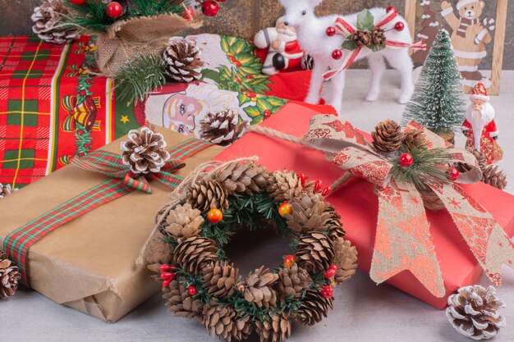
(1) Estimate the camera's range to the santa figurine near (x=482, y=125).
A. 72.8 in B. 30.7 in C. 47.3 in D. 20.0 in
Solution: C.
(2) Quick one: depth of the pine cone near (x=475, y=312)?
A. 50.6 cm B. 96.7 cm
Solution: B.
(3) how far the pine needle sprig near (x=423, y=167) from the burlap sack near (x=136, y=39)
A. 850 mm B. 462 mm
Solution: B.
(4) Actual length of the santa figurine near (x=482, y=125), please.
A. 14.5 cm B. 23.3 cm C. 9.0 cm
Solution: C.
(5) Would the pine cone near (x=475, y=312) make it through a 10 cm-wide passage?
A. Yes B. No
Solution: A.
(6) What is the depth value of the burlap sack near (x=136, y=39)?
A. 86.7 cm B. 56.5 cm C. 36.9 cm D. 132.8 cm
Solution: D.
